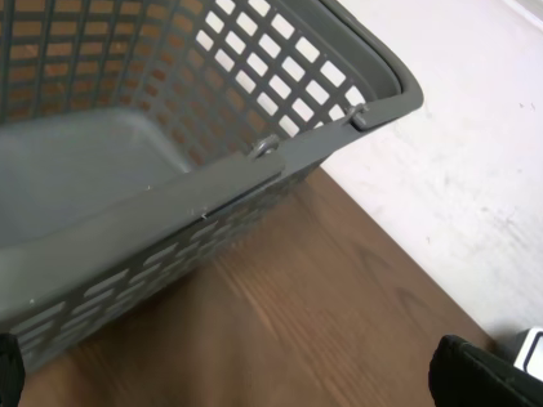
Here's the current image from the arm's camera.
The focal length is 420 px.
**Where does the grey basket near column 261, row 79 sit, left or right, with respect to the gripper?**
right

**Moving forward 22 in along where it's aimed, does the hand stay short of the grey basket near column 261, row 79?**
no

